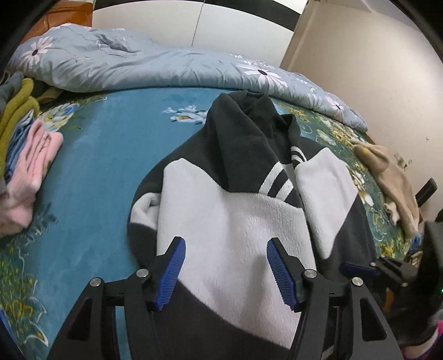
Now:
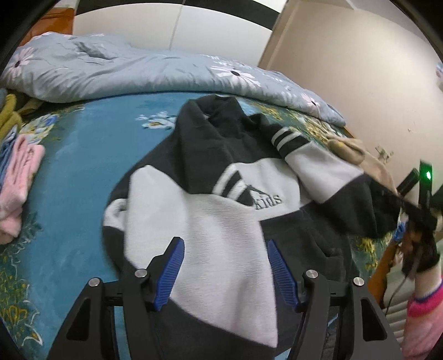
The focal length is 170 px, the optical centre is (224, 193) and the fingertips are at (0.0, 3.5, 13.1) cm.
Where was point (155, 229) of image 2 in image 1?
[190, 228]
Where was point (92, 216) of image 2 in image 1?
[115, 210]
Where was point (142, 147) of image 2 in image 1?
[171, 141]
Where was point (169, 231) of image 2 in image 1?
[206, 231]
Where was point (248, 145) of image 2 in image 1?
[280, 146]
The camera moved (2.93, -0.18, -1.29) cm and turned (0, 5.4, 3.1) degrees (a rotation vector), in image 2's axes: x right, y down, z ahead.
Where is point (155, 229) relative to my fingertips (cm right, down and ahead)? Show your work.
In image 1: (190, 228)
Lens distortion: too large to triangulate
Depth ≈ 15.3 cm
Right of the camera ≈ -6.8 cm
Down from the camera ≈ 3.5 cm
From the fingertips = (right, down, depth) - fingertips = (-6.8, 3.5, 15.3) - (0.0, 3.5, 13.1) = (-6.8, 0.0, 2.2) cm
Between the fingers? no
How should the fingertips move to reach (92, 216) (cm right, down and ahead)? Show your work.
In image 1: (115, 210)
Lens distortion: too large to triangulate
Depth ≈ 17.6 cm
Right of the camera ≈ -17.9 cm
Down from the camera ≈ 3.0 cm
From the fingertips = (right, down, depth) - fingertips = (-17.9, 3.0, 17.6) - (0.0, 3.5, 13.1) = (-17.9, -0.5, 4.5) cm
Between the fingers? no
